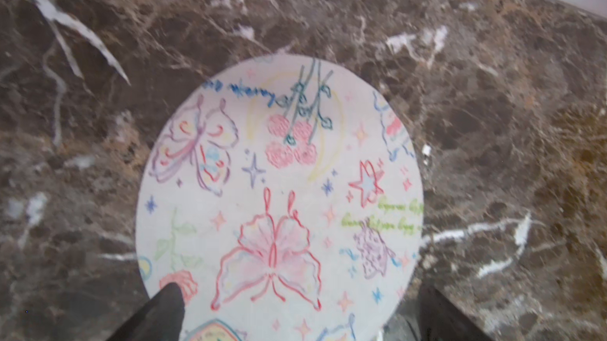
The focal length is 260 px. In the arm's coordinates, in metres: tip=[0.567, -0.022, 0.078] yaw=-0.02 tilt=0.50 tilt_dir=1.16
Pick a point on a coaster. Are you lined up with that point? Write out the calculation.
Coaster: at (279, 222)
Spot straight below the gripper: (279, 237)
Error right in the image ≈ 0.000 m
Error up in the image ≈ 0.009 m
Image right, in the arm's axes = (cos(yaw), sin(yaw)) = (cos(-0.02), sin(-0.02)) = (1.000, -0.020)
Image up, in the arm's axes = (-sin(yaw), cos(yaw)) = (0.020, 1.000)
Move = error right · image right + error up · image up = 0.000 · (1.000, -0.020) + 0.009 · (0.020, 1.000) = (0.000, 0.009) m
Target = tip + move = (0.567, -0.022) + (0.000, 0.009) = (0.567, -0.013) m
Length of the move = √(0.000² + 0.009²) = 0.009 m
Lined up (within 0.02 m)? 0.009 < 0.02, so yes
